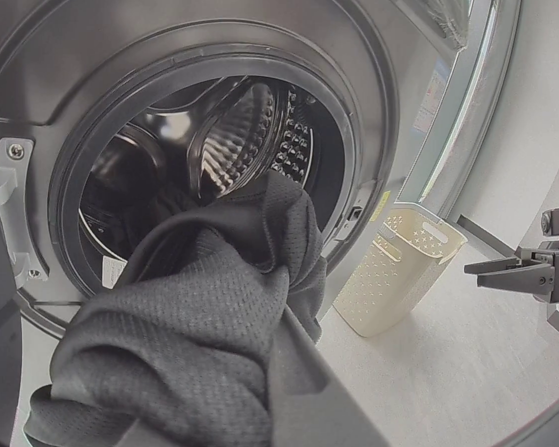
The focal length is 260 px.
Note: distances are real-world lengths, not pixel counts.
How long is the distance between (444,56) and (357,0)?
0.658 feet

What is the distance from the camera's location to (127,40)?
0.107m

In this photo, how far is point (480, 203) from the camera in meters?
1.895

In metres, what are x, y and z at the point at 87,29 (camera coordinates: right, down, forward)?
(-0.104, -0.101, 0.090)

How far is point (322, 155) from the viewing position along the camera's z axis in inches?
11.99

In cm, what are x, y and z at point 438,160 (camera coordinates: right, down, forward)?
(121.2, -41.4, 178.4)

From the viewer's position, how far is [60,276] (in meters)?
0.179

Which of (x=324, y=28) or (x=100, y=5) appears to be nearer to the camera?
(x=100, y=5)

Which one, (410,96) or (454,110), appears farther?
(454,110)

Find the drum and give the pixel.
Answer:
(227, 136)

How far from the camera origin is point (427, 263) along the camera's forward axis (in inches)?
24.58

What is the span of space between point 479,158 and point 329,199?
87.75 inches

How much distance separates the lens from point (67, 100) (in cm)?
11.0

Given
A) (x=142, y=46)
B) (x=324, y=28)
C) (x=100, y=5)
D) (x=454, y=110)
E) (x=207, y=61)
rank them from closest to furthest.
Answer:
(x=100, y=5), (x=142, y=46), (x=207, y=61), (x=324, y=28), (x=454, y=110)

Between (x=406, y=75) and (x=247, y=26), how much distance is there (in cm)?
20.6

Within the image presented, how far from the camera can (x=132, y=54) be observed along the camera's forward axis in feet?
0.376

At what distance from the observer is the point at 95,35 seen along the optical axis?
9.5 cm

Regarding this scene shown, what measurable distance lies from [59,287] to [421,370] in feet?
3.057
